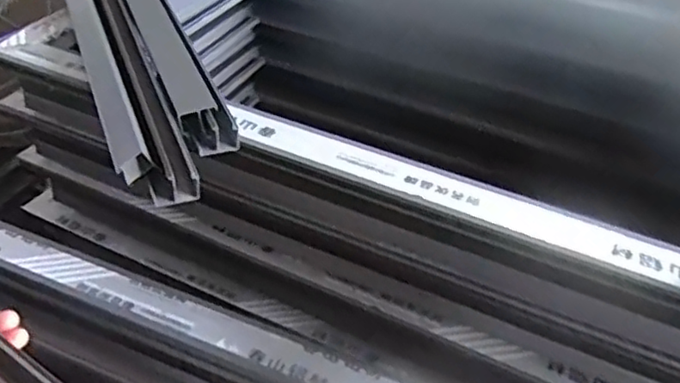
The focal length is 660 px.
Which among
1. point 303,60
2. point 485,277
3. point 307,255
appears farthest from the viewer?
point 303,60

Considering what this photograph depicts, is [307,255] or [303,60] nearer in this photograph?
[307,255]

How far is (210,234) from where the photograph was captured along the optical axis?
70.1cm

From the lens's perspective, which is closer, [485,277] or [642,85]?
[485,277]

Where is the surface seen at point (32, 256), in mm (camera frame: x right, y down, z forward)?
(-304, 64, 638)

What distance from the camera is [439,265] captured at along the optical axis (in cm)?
59.4

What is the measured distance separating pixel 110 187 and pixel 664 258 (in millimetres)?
544

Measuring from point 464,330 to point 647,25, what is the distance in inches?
34.39

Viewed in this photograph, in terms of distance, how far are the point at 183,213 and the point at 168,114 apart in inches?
7.42

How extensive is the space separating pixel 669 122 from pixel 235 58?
2.386 ft

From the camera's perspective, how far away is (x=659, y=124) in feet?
3.73

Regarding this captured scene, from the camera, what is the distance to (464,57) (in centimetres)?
116.6

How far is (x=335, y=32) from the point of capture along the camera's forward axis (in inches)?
43.45

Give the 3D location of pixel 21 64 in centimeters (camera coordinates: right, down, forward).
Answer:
(-31.0, -12.3, 61.7)

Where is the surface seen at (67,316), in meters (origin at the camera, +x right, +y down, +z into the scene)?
(-0.263, 0.120, 0.630)

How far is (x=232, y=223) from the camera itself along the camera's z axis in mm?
677

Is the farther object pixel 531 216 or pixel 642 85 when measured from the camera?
pixel 642 85

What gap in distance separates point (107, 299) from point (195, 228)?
128mm

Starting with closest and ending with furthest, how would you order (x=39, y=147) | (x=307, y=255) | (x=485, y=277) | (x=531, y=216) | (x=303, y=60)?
1. (x=531, y=216)
2. (x=485, y=277)
3. (x=307, y=255)
4. (x=39, y=147)
5. (x=303, y=60)

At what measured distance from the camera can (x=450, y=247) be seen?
1.888ft

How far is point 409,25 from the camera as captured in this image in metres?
1.12

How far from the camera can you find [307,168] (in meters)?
0.55

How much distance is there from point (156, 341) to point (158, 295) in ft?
0.13
